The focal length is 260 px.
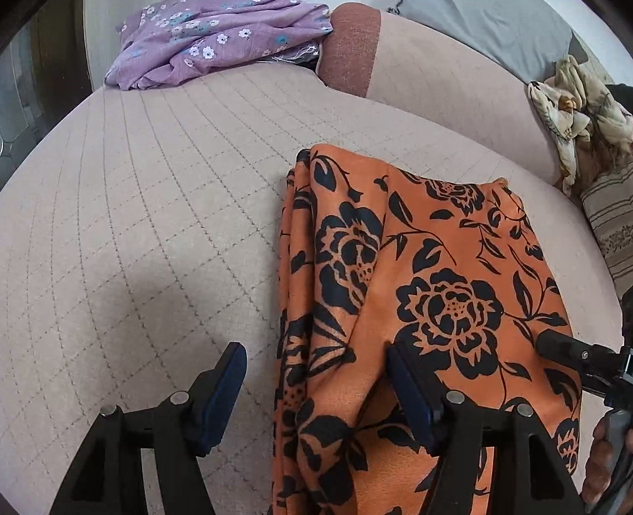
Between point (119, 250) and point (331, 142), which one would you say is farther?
point (331, 142)

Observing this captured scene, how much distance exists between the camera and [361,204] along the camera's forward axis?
0.477 feet

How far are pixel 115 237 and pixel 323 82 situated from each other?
474mm

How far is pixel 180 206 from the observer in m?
0.188

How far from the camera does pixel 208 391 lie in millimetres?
74

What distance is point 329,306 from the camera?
0.110m

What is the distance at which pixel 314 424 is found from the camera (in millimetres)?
80

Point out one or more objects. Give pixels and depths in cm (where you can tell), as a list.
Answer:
- quilted sofa cushion (146, 242): 16.4 cm
- purple floral cloth (215, 35)
- orange floral garment (421, 284): 12.9 cm

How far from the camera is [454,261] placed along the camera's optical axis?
0.144 meters

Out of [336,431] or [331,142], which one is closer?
[336,431]

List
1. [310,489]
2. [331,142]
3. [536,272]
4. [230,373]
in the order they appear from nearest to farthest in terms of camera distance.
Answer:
[310,489], [230,373], [536,272], [331,142]

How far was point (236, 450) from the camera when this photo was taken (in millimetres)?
105

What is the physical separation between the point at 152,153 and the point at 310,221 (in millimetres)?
208

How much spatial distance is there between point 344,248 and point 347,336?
0.042 metres

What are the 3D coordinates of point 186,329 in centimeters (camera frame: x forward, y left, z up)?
(13.8, 7.8, -4.1)

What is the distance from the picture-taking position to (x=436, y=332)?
0.115 m

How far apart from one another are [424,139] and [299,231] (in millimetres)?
328

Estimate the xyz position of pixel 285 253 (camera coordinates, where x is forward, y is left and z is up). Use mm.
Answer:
(159, 19, 3)
